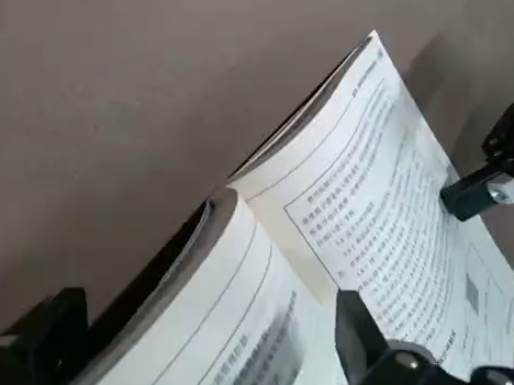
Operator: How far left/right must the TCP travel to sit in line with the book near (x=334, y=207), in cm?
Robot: 5.5 centimeters to the right
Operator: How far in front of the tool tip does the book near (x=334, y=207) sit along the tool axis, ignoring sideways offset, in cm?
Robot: 5.8 centimeters
